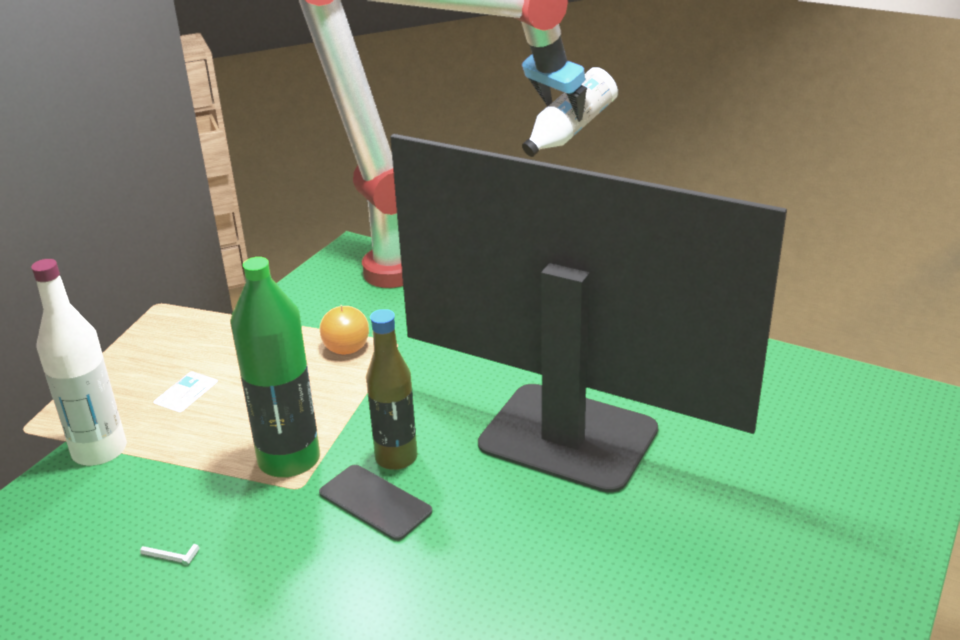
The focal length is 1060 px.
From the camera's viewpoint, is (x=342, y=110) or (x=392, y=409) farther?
(x=342, y=110)

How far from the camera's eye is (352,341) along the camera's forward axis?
1.640m

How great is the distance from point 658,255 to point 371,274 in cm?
69.8

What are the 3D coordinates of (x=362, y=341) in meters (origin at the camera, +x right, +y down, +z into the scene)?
(-0.184, 0.034, 1.654)

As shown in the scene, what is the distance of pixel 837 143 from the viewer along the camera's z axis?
150.62 inches

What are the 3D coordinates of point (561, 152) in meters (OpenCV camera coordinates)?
(0.296, -0.608, 3.838)

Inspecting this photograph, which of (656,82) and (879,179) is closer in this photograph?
(879,179)

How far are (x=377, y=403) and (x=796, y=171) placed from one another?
264.3 centimetres

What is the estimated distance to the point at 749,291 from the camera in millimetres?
1229

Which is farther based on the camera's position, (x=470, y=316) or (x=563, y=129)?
(x=563, y=129)

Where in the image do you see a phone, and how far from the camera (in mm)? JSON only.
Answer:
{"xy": [376, 501], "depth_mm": 1381}

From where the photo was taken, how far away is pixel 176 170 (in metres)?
2.077

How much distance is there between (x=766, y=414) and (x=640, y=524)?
299 millimetres

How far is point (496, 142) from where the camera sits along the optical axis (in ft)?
12.896

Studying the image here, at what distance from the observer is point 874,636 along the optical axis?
3.885 ft

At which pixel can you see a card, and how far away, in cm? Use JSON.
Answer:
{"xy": [185, 392], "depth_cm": 160.5}

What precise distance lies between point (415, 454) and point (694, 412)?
0.383 m

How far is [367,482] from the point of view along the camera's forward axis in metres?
1.413

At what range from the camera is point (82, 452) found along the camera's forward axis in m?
1.459
